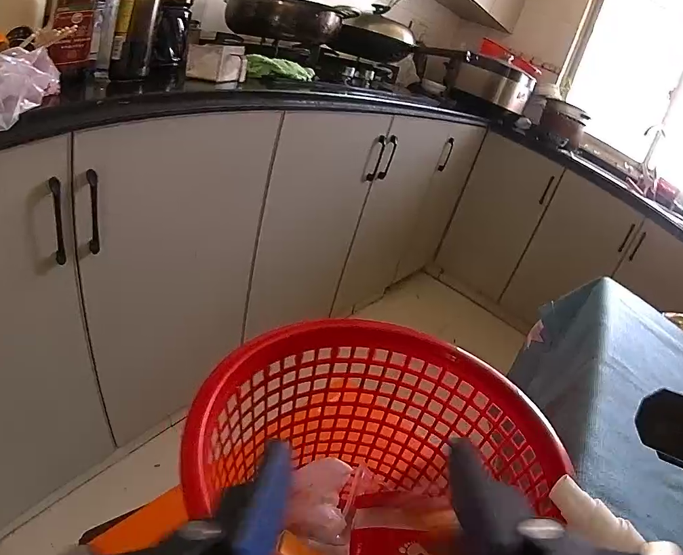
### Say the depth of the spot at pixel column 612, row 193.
133.6 cm

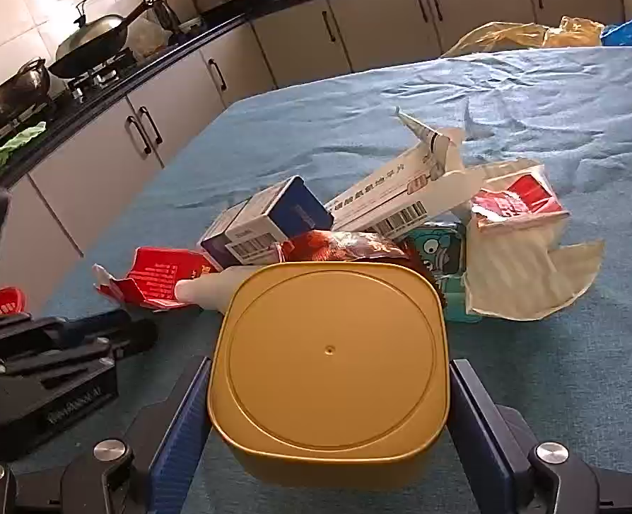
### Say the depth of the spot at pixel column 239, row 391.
10.7 cm

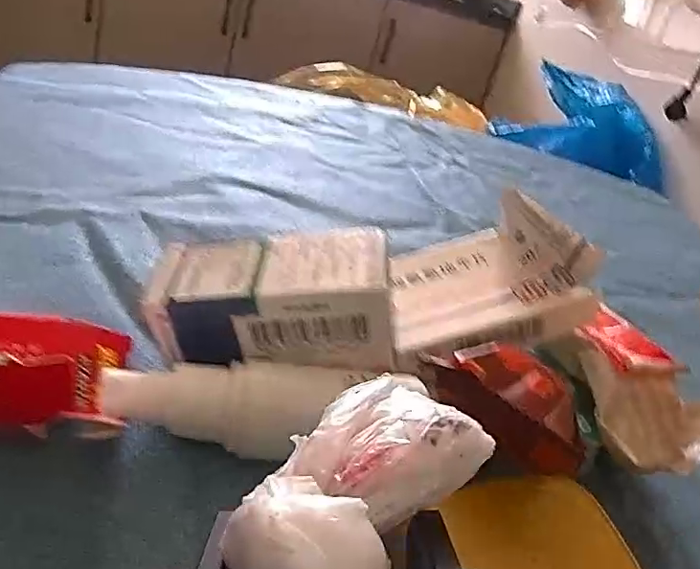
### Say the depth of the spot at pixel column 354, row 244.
18.8 cm

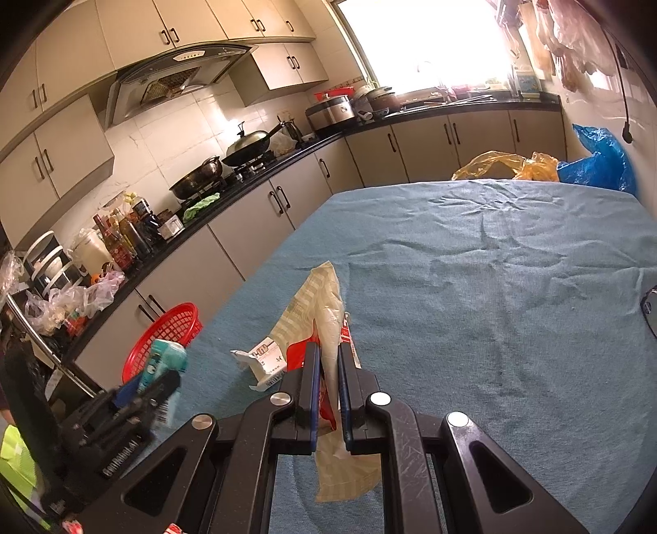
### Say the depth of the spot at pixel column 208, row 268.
95.1 cm

